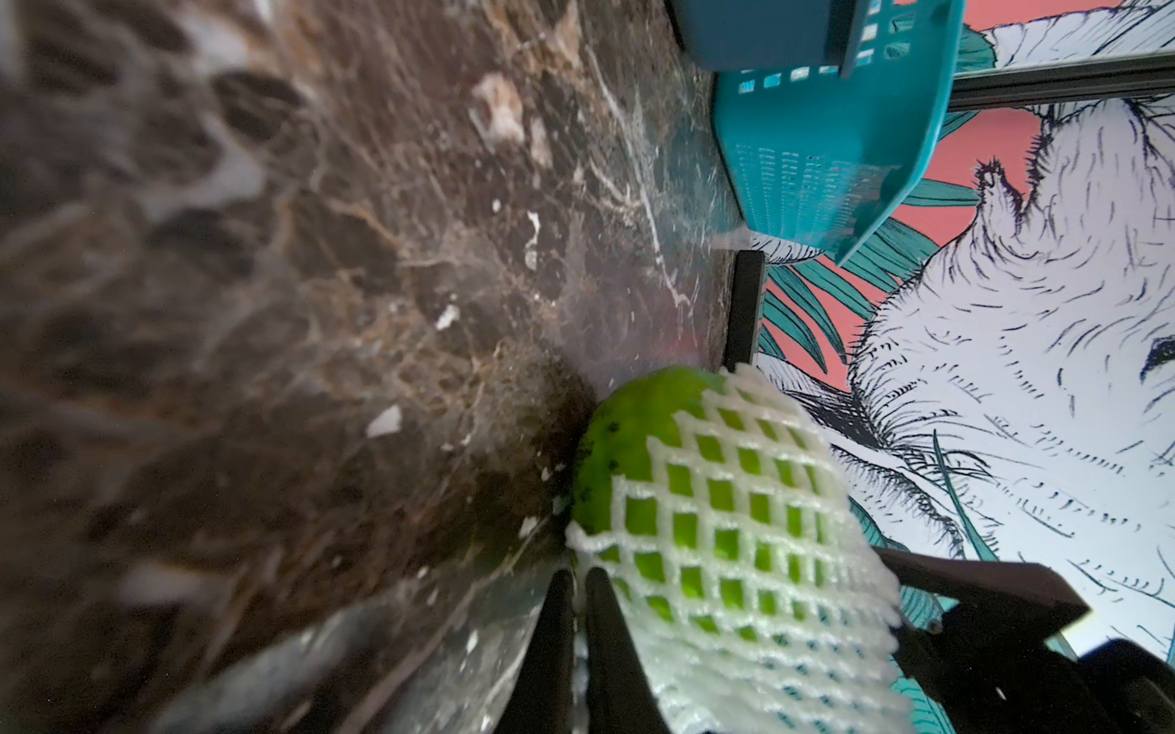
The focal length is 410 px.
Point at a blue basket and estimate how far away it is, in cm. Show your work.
Position in the image: (826, 136)
Opposite edges: (715, 96), (936, 138)
Apparent size = sqrt((936 - 715)**2 + (138 - 96)**2) = 225 px
True size ~ 11.2 cm
Distance from the camera = focal length * true size / apparent size = 410 * 11.2 / 225 = 20.4 cm
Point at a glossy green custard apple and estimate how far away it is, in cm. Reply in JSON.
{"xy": [716, 523], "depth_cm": 9.2}
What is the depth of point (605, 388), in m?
0.152
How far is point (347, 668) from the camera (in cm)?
6.5
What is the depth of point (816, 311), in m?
0.651
